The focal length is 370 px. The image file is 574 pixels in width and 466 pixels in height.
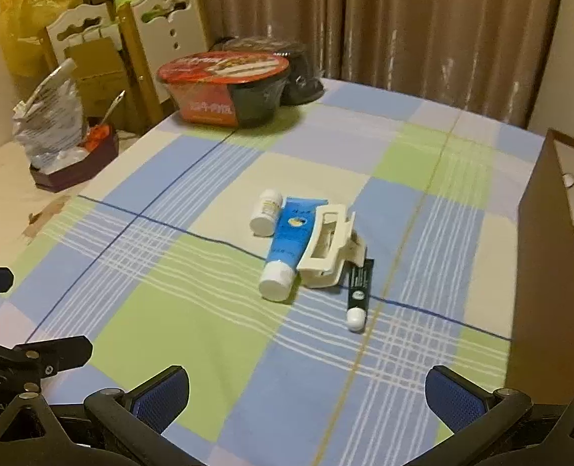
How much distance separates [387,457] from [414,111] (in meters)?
0.539

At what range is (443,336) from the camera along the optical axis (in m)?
0.286

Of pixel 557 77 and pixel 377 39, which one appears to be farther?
pixel 377 39

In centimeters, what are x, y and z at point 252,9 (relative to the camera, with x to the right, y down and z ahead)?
(-16.0, -100.7, 145.9)

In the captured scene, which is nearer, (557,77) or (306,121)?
(306,121)

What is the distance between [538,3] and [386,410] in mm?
1441

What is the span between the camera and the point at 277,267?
1.040 feet

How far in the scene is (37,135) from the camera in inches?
38.10

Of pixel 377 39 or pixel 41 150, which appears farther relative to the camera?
pixel 377 39

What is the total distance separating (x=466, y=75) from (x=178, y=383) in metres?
1.556

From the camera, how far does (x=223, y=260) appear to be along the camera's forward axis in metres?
0.360

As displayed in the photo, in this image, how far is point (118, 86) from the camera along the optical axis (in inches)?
42.46

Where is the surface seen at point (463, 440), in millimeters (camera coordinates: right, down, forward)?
(35, 41, 60)

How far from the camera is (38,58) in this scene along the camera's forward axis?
1117 millimetres

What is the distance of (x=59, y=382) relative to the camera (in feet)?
0.861

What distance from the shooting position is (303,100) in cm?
59.8

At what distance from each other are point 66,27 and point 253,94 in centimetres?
120.0

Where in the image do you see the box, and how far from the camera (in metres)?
[551,253], 0.239 metres
